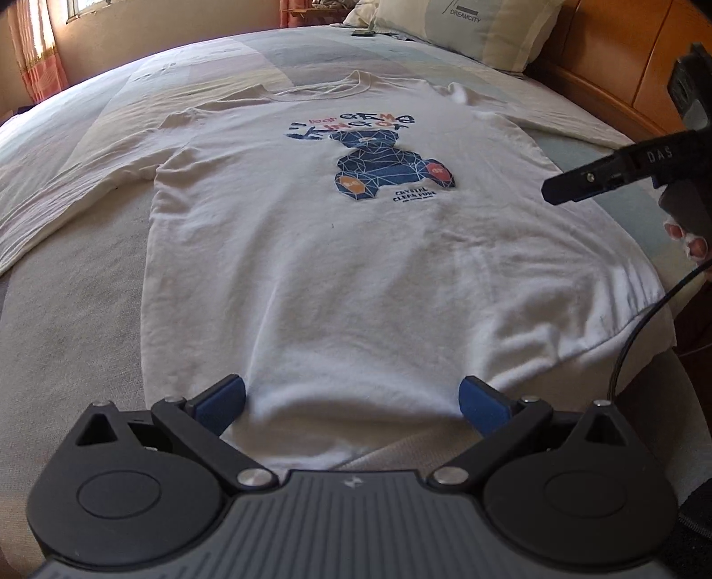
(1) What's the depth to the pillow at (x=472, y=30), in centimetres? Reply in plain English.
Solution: The camera is separated from the pillow at (x=472, y=30) by 65.9 centimetres.
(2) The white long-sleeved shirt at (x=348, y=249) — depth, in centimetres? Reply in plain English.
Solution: The distance from the camera to the white long-sleeved shirt at (x=348, y=249) is 20.3 centimetres.
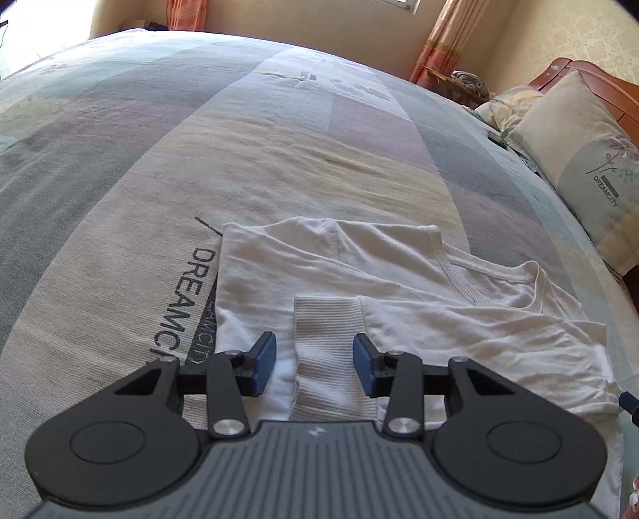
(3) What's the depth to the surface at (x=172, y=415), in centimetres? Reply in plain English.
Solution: The camera is separated from the surface at (x=172, y=415) by 5.9 centimetres.
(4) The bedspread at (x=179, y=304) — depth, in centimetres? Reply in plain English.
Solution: The distance from the camera to the bedspread at (x=179, y=304) is 16.3 centimetres.
